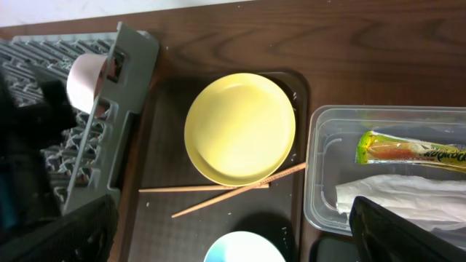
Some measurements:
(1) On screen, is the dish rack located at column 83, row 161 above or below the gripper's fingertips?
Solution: above
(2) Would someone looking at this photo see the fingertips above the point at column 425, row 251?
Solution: yes
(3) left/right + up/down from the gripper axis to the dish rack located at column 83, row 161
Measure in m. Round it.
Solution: 0.24 meters left, 0.13 meters down
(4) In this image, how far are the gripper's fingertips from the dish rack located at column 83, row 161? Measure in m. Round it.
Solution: 0.37 meters
